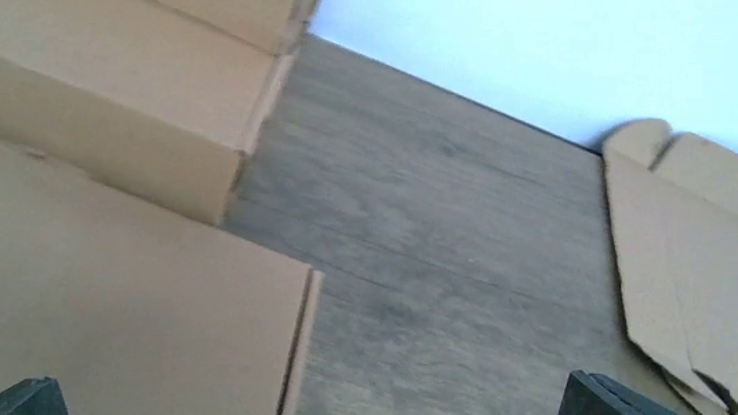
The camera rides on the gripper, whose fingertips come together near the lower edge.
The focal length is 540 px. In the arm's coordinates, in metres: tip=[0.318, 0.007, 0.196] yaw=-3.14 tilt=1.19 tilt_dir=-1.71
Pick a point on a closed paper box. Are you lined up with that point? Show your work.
Closed paper box: at (71, 346)
Where the gripper would land if it went straight down: below the picture
Error right in the picture: about -0.057 m
Error up in the picture: about 0.063 m
Picture right, in the arm's axes = (cos(yaw), sin(yaw)) = (cos(-3.14), sin(-3.14)) = (-1.000, -0.002)
Picture up, in the arm's axes = (-sin(yaw), cos(yaw)) = (0.002, -1.000)
Move = error right * picture right + error up * picture up = -0.057 * (-1.000, -0.002) + 0.063 * (0.002, -1.000) = (0.057, -0.063) m
Target = tip + move = (0.318, 0.007) + (0.057, -0.063) = (0.375, -0.056) m
Distance to move = sqrt(0.057^2 + (-0.063)^2) = 0.085 m
Lined up (within 0.02 m)? 0.085 >= 0.02, so no
